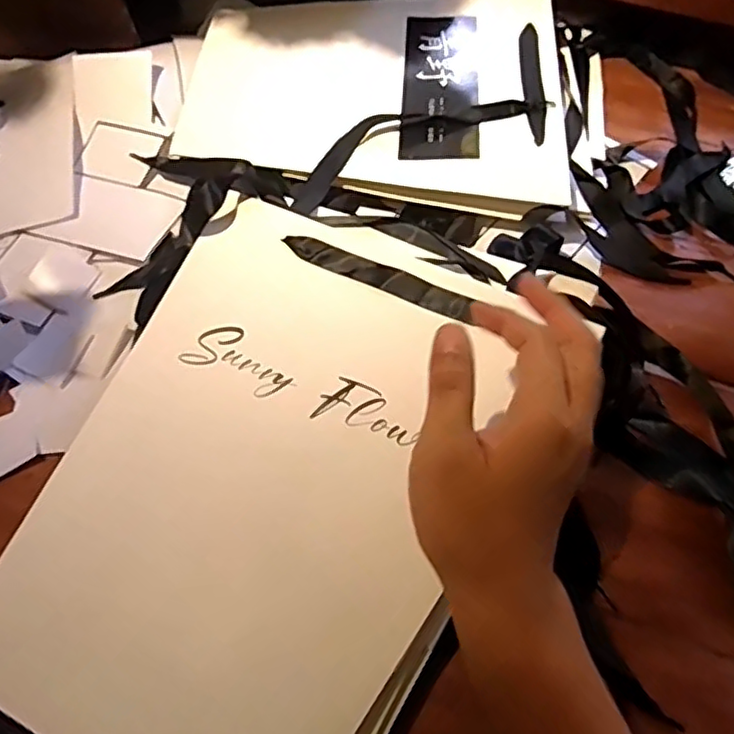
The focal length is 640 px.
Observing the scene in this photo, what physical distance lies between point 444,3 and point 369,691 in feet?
2.051

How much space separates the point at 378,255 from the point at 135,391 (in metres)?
0.188

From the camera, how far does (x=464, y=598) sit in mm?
298

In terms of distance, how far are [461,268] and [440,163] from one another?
0.124 m

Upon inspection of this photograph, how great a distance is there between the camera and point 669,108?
0.605 metres

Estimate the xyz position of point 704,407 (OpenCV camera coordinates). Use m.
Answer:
(0.240, 0.029, 0.440)

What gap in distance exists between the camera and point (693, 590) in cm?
39.5

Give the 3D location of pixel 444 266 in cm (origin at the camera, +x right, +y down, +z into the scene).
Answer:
(5.7, -7.3, 45.7)

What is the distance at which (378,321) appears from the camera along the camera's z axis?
0.433 metres

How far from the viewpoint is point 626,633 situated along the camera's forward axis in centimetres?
38.7

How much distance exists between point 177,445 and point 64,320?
175 millimetres

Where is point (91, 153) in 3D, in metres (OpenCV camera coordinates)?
(-0.247, -0.193, 0.583)

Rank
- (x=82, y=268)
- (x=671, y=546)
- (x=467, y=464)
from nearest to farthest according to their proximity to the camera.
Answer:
(x=467, y=464)
(x=671, y=546)
(x=82, y=268)

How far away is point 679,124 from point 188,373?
51.0 centimetres

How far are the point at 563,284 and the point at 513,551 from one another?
0.221 meters

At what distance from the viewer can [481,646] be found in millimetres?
304

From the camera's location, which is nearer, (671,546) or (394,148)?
(671,546)

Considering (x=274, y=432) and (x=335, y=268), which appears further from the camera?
(x=335, y=268)

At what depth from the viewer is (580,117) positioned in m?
0.582

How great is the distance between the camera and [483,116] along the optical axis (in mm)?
546

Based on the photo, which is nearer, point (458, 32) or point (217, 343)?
point (217, 343)

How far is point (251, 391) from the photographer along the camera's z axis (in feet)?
1.374

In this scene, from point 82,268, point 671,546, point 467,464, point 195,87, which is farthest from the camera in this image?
point 195,87
